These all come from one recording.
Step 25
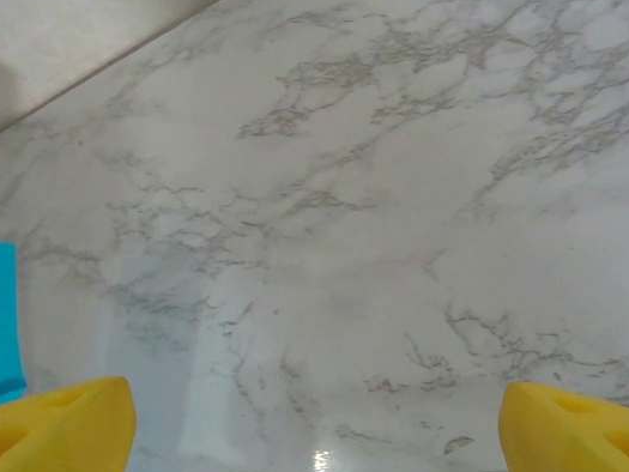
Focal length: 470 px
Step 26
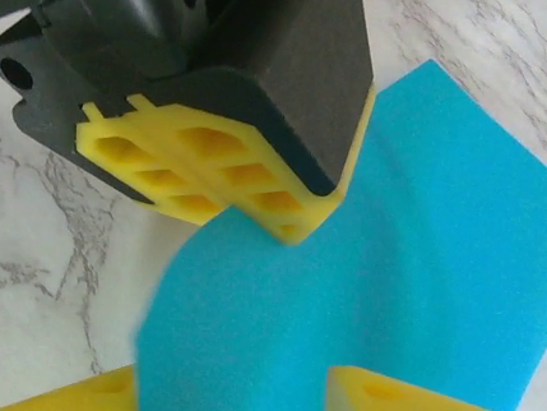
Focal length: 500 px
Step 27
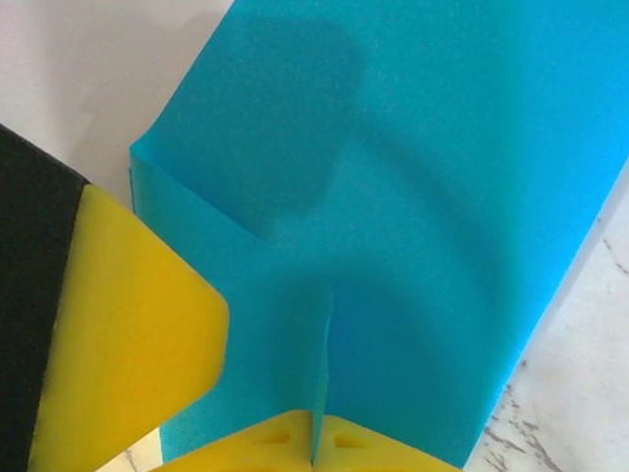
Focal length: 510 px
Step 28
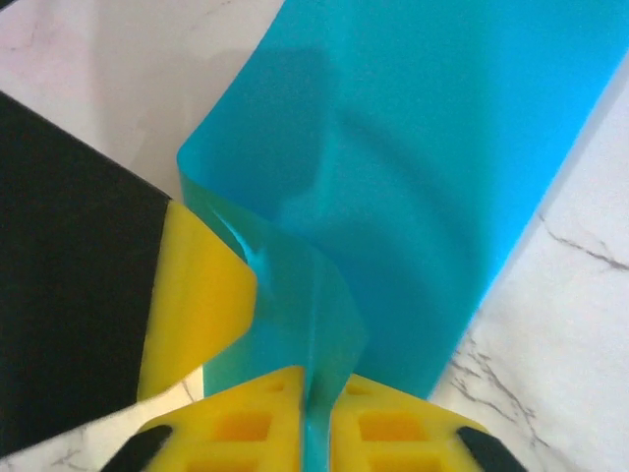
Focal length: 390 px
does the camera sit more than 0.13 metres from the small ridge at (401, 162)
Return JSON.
{"value": false}
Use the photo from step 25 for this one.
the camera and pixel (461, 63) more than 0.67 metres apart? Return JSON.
{"value": false}
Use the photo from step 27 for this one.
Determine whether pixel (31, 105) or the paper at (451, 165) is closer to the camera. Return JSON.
{"value": "paper at (451, 165)"}
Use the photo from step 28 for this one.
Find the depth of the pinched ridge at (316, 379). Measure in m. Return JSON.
{"value_m": 0.089}
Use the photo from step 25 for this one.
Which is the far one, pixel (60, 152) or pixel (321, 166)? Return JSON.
{"value": "pixel (60, 152)"}
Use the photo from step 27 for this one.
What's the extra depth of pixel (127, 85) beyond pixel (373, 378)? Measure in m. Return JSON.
{"value_m": 0.037}
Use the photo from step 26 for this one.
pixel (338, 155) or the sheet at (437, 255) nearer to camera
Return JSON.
{"value": "pixel (338, 155)"}
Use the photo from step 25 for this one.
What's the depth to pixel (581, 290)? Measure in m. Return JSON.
{"value_m": 0.211}
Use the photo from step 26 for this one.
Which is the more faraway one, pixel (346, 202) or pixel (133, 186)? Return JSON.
{"value": "pixel (346, 202)"}
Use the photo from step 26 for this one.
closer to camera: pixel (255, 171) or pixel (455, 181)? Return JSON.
{"value": "pixel (255, 171)"}
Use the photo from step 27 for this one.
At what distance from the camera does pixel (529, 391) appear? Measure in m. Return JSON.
{"value_m": 0.089}
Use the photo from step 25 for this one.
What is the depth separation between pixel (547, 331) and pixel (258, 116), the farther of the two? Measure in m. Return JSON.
{"value_m": 0.148}
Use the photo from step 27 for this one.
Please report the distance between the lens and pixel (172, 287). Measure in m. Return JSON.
{"value_m": 0.070}
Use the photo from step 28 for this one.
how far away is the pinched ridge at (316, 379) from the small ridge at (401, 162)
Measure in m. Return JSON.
{"value_m": 0.058}
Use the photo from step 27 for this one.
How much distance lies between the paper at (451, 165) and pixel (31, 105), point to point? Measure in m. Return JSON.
{"value_m": 0.113}
